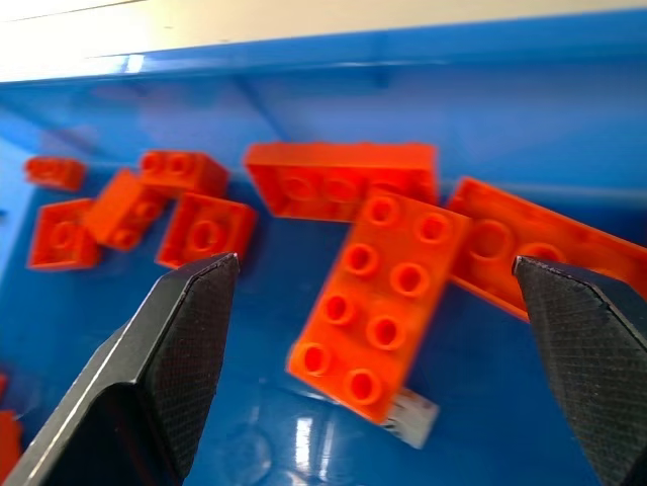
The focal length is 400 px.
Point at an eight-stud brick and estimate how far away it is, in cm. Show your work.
Position in the image: (382, 302)
Endpoints: (333, 397), (426, 203)
Size in the image = √((426 − 333)² + (397 − 203)²) = 215 px
True size ≈ 6.2 cm
Depth = focal length × true size / size in the image = 400 × 6.2 / 215 = 11.5 cm
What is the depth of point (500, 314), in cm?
12.2
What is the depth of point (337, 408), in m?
0.132
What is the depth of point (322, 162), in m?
0.127
